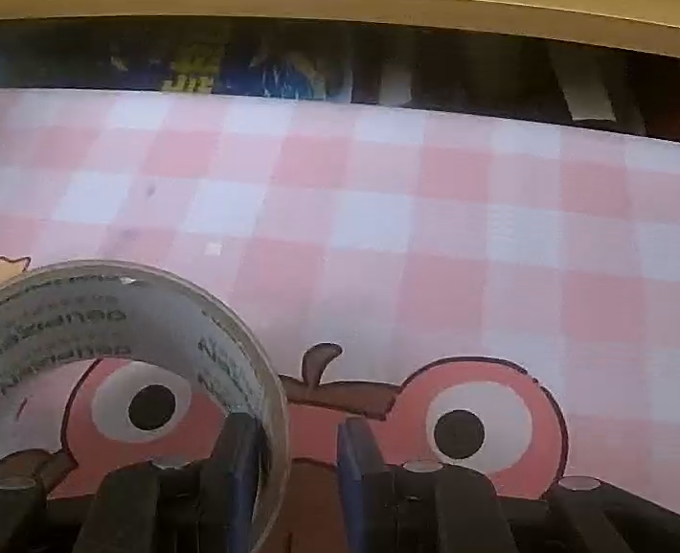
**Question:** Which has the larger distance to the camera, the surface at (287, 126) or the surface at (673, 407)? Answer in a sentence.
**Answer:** Of the pair the surface at (287, 126) and the surface at (673, 407), the one farther out is the surface at (287, 126).

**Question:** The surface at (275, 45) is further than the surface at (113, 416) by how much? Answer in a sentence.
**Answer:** The depth of the surface at (275, 45) exceeds that of the surface at (113, 416) by 0.223 metres.

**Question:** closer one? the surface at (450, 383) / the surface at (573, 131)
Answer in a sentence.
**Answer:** Out of the surface at (450, 383) and the surface at (573, 131), closest to the camera is the surface at (450, 383).

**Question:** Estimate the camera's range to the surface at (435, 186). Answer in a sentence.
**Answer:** Looking through the camera, the surface at (435, 186) is about 0.249 metres away.

